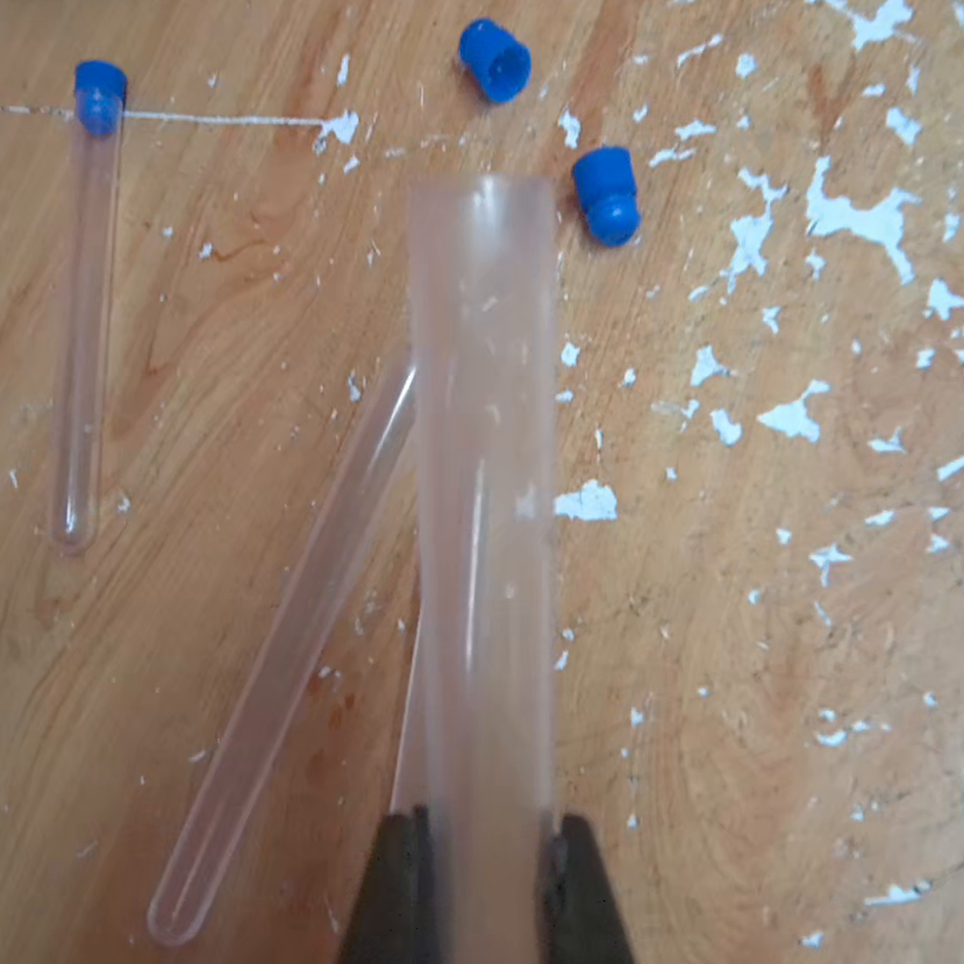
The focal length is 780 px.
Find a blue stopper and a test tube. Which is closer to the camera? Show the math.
Blue stopper: pixel (606, 166), depth ≈ 20.1 cm
Test tube: pixel (102, 88), depth ≈ 27.4 cm
Comparison: 20.1 < 27.4
Answer: blue stopper
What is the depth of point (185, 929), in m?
0.196
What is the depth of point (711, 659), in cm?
17.6
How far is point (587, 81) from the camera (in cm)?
22.6
